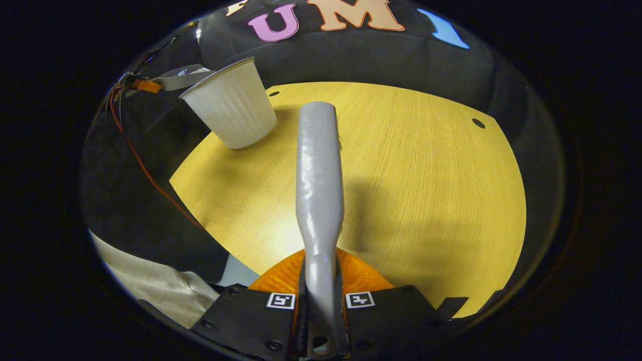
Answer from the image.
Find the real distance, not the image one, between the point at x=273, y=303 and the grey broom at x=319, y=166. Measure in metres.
0.095m

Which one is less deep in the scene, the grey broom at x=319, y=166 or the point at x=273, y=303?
The point at x=273, y=303

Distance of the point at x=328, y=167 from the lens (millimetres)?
106mm

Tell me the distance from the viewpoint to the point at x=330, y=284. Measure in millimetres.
86mm

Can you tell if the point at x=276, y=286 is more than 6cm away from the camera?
Yes

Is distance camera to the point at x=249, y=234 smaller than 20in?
Yes

